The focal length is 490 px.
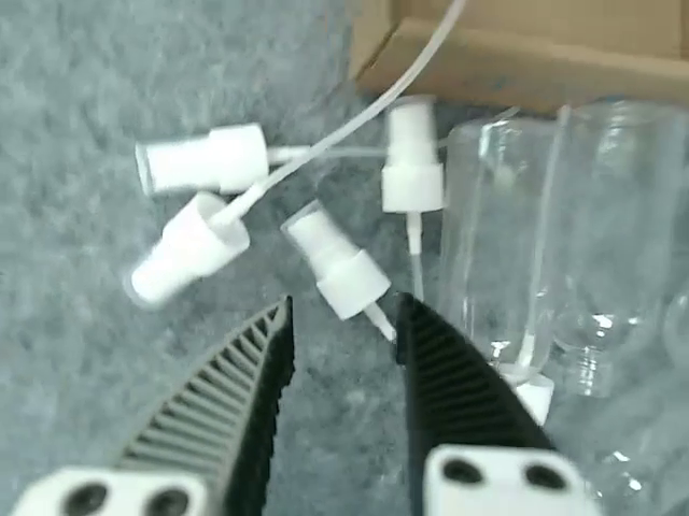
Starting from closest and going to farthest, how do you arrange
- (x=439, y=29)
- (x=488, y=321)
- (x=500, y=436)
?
(x=500, y=436) → (x=439, y=29) → (x=488, y=321)

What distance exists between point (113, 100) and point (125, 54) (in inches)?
0.59

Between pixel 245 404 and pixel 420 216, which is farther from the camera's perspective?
pixel 420 216

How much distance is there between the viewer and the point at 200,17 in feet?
0.519

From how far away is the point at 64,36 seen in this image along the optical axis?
15.2cm

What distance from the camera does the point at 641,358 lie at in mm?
192

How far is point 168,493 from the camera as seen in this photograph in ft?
0.231

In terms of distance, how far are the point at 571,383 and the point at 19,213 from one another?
0.203m

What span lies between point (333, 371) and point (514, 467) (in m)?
0.102

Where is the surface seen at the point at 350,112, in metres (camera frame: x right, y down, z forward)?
(0.004, -0.049, 0.169)

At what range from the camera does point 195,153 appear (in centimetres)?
14.8

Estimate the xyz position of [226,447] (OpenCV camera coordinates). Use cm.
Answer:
(-1.9, 3.3, 8.4)

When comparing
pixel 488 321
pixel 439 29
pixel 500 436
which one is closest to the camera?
pixel 500 436

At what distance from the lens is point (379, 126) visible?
16.7 centimetres

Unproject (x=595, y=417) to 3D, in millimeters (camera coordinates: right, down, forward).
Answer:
(102, 64, 194)

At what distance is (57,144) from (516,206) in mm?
153

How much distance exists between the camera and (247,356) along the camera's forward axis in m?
0.111

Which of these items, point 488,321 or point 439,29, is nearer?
point 439,29

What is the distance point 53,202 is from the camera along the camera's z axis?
0.514 feet

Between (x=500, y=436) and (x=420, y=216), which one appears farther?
(x=420, y=216)

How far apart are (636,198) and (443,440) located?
141 millimetres

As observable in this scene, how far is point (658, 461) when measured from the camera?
0.202 m
